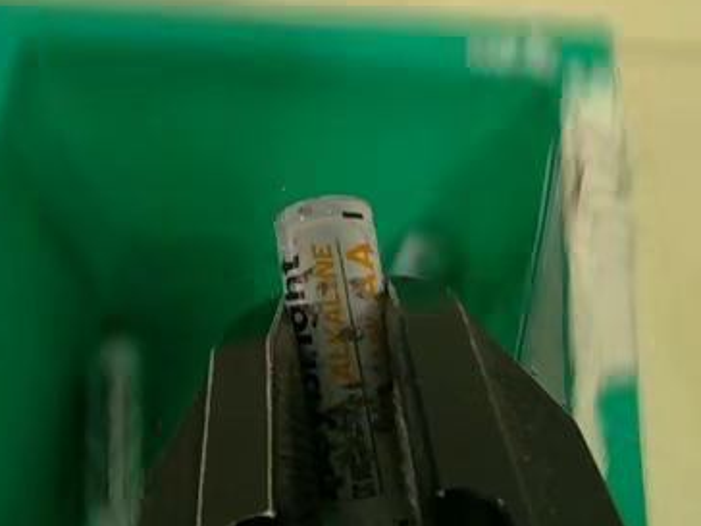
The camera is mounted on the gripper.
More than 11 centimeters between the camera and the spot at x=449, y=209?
Yes
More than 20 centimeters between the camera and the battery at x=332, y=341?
No
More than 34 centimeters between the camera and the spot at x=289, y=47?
No
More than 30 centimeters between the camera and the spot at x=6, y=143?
No
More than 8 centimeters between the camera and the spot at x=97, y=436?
Yes
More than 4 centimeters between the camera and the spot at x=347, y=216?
Yes
